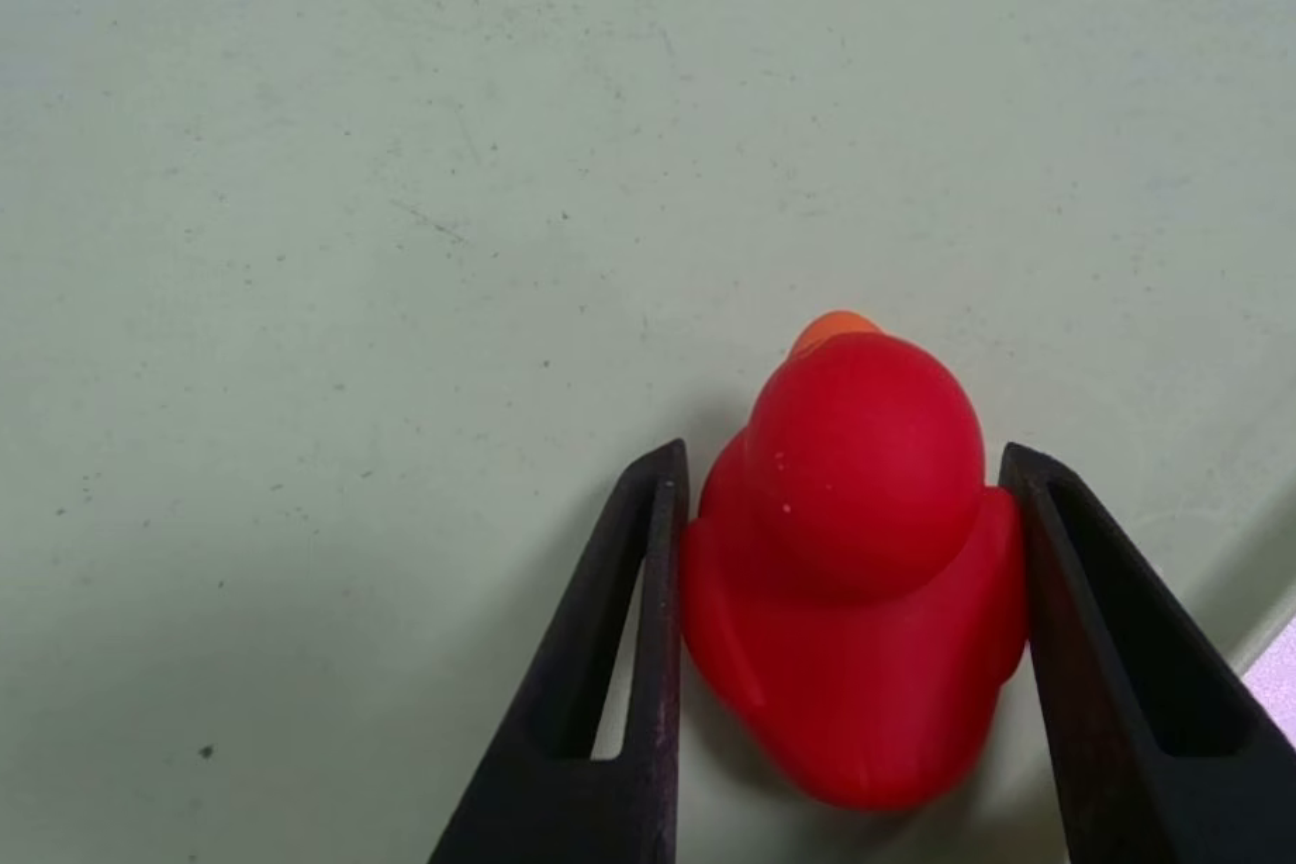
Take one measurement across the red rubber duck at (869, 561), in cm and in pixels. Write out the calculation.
Real span ~ 4.7 cm
Edges: (772, 756), (958, 385)
Span in pixels = sqrt((958 - 772)**2 + (756 - 385)**2) = 415 px
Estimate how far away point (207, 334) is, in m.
0.129
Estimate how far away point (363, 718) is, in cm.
12.0
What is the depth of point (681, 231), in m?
0.137
